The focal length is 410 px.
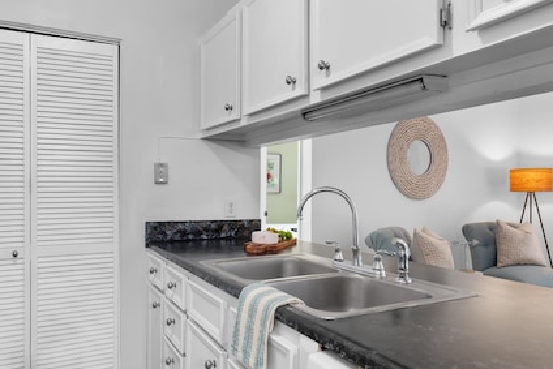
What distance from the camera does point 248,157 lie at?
9.02 ft

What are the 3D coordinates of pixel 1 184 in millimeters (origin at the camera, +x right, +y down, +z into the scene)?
(-1451, 1, 1972)

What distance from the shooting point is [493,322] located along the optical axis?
3.40 feet

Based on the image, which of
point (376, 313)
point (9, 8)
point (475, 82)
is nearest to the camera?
point (376, 313)

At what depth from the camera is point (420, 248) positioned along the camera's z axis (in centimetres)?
358

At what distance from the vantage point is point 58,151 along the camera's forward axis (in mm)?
2124

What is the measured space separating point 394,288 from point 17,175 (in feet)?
6.27

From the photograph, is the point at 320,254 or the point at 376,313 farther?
the point at 320,254

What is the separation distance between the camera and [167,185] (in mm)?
2463

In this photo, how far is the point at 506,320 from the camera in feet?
3.49

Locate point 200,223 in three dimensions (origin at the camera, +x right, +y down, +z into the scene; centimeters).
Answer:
(-50, 25, 256)

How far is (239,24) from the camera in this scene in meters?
2.05

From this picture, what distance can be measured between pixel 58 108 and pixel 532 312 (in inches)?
88.2

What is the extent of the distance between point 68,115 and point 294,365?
1.84 metres

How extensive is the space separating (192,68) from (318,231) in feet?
6.32

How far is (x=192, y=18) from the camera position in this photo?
2.54 metres

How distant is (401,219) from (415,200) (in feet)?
0.93

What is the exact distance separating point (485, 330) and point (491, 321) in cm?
8

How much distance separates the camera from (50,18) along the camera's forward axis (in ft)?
6.87

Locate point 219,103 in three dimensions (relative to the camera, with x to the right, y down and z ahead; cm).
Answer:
(-33, -46, 227)

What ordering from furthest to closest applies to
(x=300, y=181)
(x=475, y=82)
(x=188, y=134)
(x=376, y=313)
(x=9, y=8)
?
1. (x=300, y=181)
2. (x=188, y=134)
3. (x=9, y=8)
4. (x=475, y=82)
5. (x=376, y=313)

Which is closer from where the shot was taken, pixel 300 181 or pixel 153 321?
pixel 153 321

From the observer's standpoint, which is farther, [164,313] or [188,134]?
[188,134]
